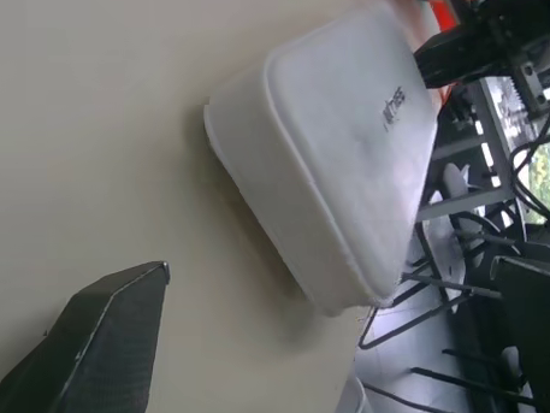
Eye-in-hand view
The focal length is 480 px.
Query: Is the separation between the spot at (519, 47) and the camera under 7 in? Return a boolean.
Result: false
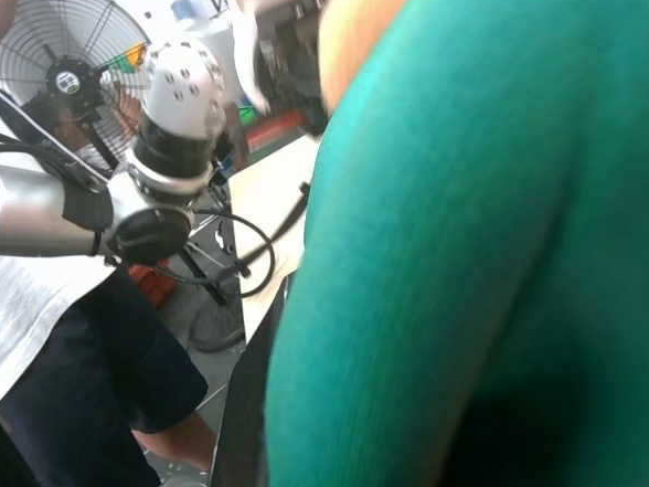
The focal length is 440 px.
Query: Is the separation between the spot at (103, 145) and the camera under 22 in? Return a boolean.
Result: false
